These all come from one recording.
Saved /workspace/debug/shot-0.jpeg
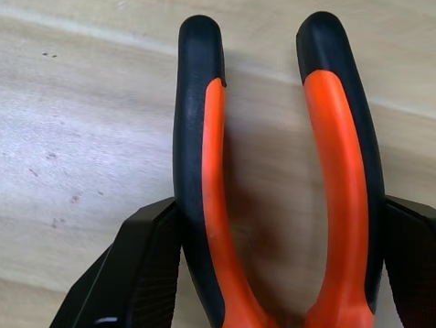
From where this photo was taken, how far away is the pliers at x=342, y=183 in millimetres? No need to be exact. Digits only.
87
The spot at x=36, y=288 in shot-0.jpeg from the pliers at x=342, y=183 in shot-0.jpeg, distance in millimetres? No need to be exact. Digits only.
94
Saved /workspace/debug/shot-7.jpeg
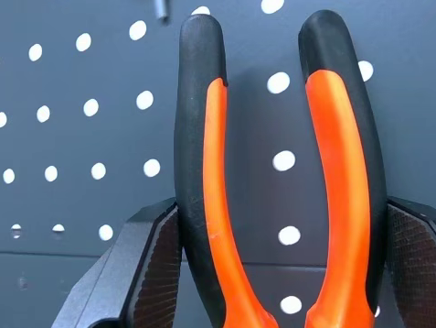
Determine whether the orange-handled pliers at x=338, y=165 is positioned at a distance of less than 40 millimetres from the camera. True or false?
false
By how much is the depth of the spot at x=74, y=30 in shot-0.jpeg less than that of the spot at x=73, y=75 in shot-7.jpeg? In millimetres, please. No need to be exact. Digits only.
25
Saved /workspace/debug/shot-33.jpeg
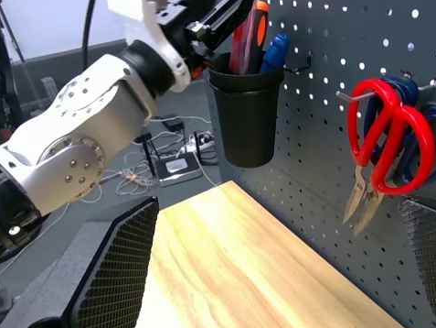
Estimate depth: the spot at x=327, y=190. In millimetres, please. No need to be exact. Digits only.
431
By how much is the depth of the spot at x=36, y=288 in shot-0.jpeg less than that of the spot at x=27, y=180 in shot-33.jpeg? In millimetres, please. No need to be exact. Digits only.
139
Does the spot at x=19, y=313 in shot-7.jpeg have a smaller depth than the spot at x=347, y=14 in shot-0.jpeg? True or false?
false
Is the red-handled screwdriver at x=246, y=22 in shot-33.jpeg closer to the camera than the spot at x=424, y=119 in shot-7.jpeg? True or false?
false
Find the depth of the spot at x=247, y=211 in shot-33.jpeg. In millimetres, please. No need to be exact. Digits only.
616
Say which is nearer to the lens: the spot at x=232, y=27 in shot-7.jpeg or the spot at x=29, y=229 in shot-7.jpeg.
spot at x=232, y=27 in shot-7.jpeg
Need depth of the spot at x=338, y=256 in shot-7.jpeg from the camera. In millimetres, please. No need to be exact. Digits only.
82
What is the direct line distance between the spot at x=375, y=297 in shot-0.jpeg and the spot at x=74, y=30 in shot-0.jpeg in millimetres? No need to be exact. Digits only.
122
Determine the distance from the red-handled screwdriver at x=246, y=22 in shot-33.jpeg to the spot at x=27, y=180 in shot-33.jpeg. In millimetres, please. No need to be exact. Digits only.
246
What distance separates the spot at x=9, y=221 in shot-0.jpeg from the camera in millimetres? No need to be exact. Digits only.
112
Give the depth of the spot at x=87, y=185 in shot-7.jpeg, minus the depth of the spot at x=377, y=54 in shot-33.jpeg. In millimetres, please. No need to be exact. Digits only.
-133
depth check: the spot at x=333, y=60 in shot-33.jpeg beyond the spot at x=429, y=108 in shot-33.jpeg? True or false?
true
